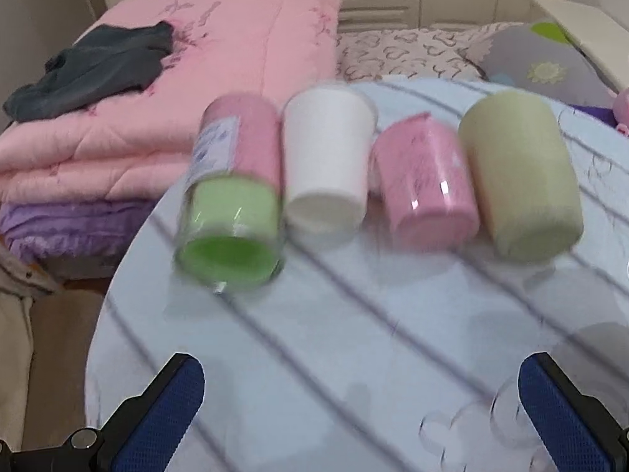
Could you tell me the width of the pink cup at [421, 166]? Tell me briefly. 0.054 meters
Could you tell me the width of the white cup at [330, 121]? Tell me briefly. 0.054 meters
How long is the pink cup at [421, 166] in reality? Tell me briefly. 0.086 meters, roughly.
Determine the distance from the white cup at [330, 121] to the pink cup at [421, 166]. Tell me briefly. approx 0.067 meters
